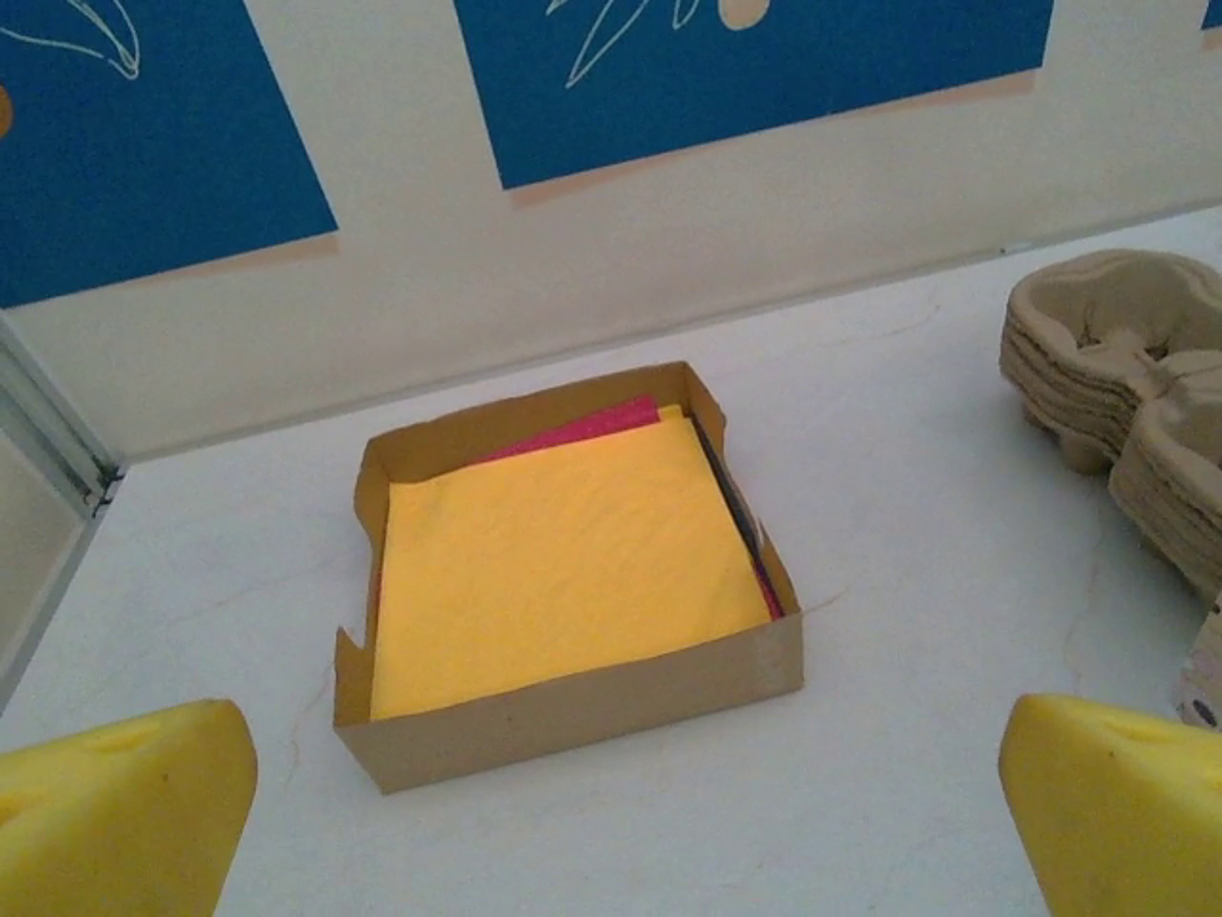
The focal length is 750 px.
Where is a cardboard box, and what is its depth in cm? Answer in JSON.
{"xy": [558, 715], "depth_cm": 32.6}
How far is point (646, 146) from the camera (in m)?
0.549
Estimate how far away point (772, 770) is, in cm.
32.6
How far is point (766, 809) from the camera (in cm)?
31.4
